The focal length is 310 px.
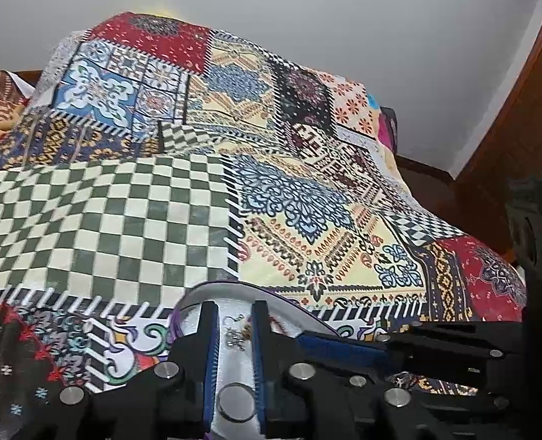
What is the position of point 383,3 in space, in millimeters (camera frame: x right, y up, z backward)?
(571, 1037, -1151)

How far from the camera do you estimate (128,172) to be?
21.7 centimetres

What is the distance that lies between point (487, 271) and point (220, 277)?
0.32m

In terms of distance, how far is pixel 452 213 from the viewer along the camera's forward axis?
1.86 meters

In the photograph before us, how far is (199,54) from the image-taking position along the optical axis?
55.0 centimetres

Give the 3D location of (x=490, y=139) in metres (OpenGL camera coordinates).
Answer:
(1.512, 0.556, -1.673)

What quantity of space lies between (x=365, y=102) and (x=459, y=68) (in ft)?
4.34

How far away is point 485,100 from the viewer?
5.377 feet

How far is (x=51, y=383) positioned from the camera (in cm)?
11.8

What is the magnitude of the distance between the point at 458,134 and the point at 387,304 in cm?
212.9

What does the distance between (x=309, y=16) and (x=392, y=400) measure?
147.7 centimetres

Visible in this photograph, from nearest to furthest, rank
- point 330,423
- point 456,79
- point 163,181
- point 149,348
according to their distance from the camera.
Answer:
point 330,423
point 149,348
point 163,181
point 456,79

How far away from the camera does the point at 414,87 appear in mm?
1530

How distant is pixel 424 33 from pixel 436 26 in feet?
0.34

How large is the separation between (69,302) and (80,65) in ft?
1.31

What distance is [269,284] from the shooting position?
8.25 inches

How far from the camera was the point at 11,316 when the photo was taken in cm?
12.2

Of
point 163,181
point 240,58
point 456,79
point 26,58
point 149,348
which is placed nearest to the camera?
point 149,348

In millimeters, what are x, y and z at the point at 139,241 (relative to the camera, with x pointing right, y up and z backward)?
(-84, -14, -186)

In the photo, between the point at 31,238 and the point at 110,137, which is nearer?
the point at 31,238

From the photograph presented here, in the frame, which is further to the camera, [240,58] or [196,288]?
[240,58]

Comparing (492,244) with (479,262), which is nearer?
(479,262)

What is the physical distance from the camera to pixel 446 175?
2.07 meters
